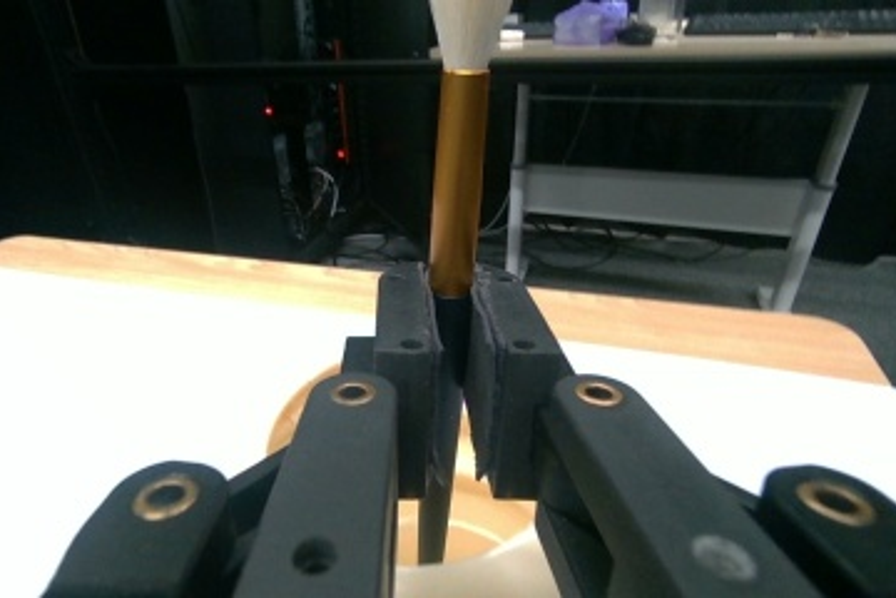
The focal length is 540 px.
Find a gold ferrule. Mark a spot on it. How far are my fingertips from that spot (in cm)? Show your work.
Where the fingertips would meet: pixel (444, 330), depth ≈ 11.2 cm
Gold ferrule: pixel (464, 83), depth ≈ 8.9 cm
Forward = object depth - fingertip depth = 8.9 - 11.2 = -2.3 cm
Right of the fingertips ≈ 0.1 cm
Down from the fingertips ≈ -4.2 cm
Straight-line distance = √(forward² + right² + down²) = √((-2.3)² + 0.1² + (-4.2)²) = 4.8 cm
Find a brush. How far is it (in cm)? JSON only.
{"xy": [456, 143], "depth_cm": 9.2}
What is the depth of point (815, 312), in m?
1.539
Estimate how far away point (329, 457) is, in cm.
6.0
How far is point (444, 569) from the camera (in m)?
0.108
